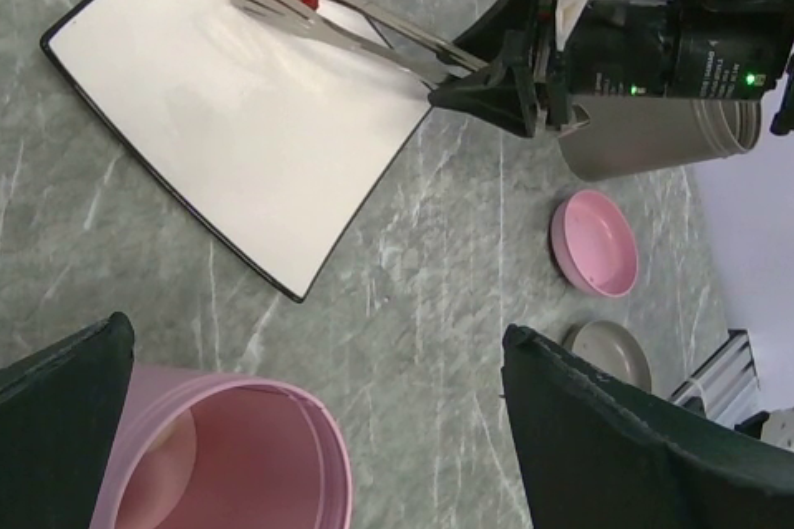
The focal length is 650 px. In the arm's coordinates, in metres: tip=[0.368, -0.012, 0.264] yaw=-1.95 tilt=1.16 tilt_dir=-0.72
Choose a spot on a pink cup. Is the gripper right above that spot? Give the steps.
Pink cup: pixel (219, 528)
Going straight down, the gripper lands at: (46, 348)
Error right in the image ≈ 0.076 m
Error up in the image ≈ -0.090 m
Image right, in the arm's axes = (cos(yaw), sin(yaw)) = (cos(-1.95), sin(-1.95)) = (-0.370, -0.929)
Image up, in the arm's axes = (-sin(yaw), cos(yaw)) = (0.929, -0.370)
Move = error right × image right + error up × image up = 0.076 × (-0.370, -0.929) + (-0.090) × (0.929, -0.370) = (-0.112, -0.037) m
Target = tip + move = (0.368, -0.012) + (-0.112, -0.037) = (0.256, -0.049) m
Distance to move = √((-0.112)² + (-0.037)²) = 0.118 m
Lined up (within 0.02 m)? 0.118 ≥ 0.02, so no
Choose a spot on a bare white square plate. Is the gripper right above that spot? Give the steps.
Bare white square plate: pixel (271, 130)
Going straight down, the gripper lands at: (46, 348)
Error right in the image ≈ 0.125 m
Error up in the image ≈ 0.148 m
Image right, in the arm's axes = (cos(yaw), sin(yaw)) = (cos(-1.95), sin(-1.95)) = (-0.370, -0.929)
Image up, in the arm's axes = (-sin(yaw), cos(yaw)) = (0.929, -0.370)
Move = error right × image right + error up × image up = 0.125 × (-0.370, -0.929) + 0.148 × (0.929, -0.370) = (0.091, -0.171) m
Target = tip + move = (0.368, -0.012) + (0.091, -0.171) = (0.459, -0.183) m
Distance to move = √(0.091² + (-0.171)²) = 0.194 m
Lined up (within 0.02 m)? 0.194 ≥ 0.02, so no
